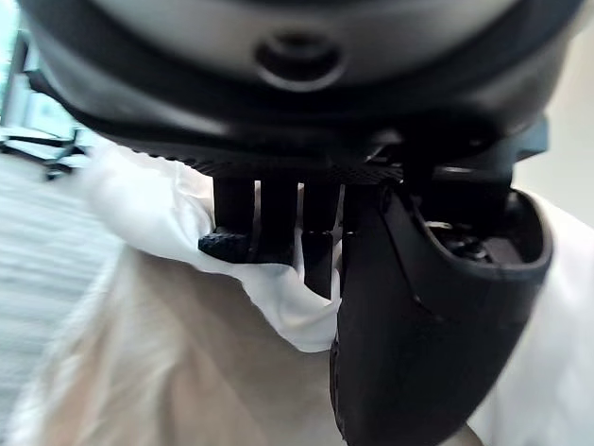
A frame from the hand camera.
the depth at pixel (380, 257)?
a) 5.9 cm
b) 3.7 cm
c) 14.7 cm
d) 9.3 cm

a

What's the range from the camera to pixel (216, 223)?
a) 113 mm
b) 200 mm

a

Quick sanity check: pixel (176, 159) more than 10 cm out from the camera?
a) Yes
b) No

b

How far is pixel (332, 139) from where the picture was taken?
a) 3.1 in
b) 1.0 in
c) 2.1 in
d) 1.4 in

c

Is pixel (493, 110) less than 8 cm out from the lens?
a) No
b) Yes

b

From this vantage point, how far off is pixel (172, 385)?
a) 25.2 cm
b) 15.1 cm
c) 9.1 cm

b

